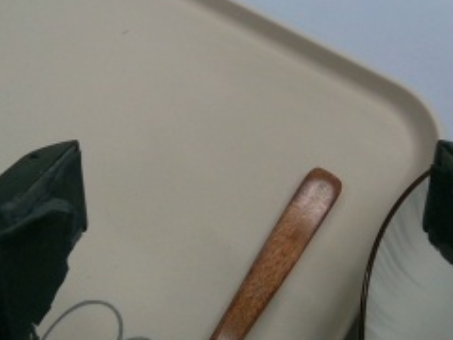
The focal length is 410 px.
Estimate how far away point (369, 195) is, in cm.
18.2
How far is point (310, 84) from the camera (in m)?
0.217
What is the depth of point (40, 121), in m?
0.208
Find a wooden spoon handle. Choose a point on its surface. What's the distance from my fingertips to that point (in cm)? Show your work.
Where the fingertips would meet: pixel (252, 161), depth ~ 11.2 cm
Wooden spoon handle: pixel (314, 199), depth ~ 17.6 cm
Forward = object depth - fingertip depth = 17.6 - 11.2 = 6.4 cm
Right of the fingertips ~ 3.2 cm
Down from the fingertips ~ 2.0 cm
Total distance = sqrt(forward**2 + right**2 + down**2) = sqrt(6.4**2 + 3.2**2 + 2.0**2) = 7.4 cm
